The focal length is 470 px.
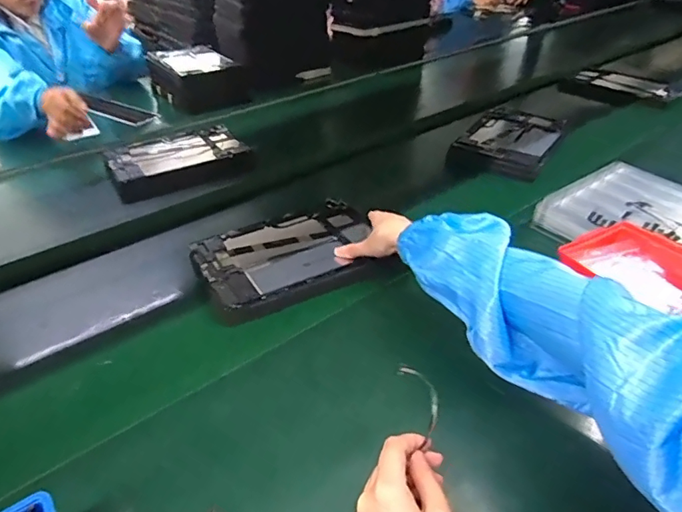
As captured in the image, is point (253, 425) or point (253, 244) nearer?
point (253, 425)

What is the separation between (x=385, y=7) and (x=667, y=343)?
1229mm

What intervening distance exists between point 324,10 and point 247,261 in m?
0.967

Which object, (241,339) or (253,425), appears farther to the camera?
(241,339)

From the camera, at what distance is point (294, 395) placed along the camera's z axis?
448 mm

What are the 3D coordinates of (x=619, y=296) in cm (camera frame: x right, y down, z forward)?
(20.1, 3.0, 36.3)

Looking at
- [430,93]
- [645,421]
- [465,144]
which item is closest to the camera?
[645,421]

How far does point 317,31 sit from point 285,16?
0.324 ft

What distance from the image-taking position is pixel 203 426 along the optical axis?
0.419m

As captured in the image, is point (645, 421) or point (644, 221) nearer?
point (645, 421)

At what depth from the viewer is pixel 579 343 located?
365 mm

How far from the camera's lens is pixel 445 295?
1.530 feet

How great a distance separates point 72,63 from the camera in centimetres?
114.7

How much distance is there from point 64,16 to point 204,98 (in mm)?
452

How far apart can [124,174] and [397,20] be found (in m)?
0.919

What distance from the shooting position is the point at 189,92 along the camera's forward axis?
1022 millimetres

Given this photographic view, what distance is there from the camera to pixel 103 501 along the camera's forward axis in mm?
372

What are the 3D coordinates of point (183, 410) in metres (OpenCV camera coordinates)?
(-0.149, 0.145, 0.434)

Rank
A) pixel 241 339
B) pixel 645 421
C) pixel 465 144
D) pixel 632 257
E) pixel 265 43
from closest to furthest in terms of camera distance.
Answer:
pixel 645 421, pixel 241 339, pixel 632 257, pixel 465 144, pixel 265 43

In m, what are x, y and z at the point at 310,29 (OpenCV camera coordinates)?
(-0.088, -0.627, 1.313)

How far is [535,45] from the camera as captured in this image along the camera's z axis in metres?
1.638

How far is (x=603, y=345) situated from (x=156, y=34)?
5.480 feet

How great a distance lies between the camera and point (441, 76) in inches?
61.77
